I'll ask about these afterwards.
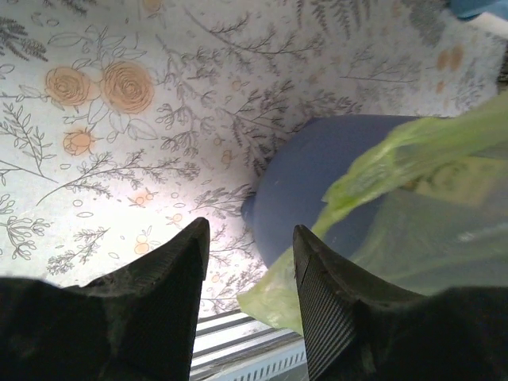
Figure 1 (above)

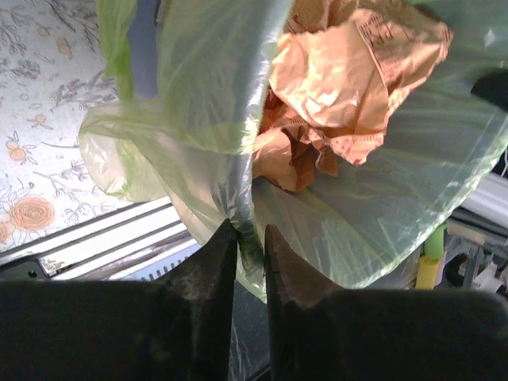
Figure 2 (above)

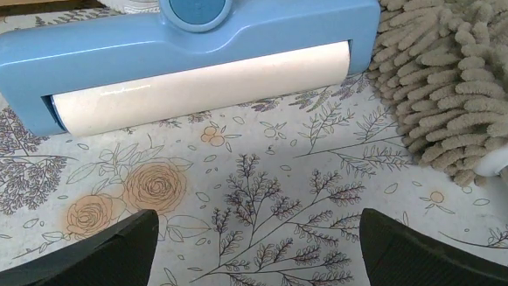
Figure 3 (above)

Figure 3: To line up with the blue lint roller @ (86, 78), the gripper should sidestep left.
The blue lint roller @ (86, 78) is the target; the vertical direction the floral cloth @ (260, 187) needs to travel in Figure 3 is up.
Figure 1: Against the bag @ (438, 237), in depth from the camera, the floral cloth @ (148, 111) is farther.
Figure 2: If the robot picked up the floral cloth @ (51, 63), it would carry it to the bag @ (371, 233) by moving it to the right in the frame.
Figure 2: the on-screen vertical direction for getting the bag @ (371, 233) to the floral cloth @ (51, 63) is up
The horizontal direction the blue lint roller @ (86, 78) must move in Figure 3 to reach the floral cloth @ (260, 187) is right.
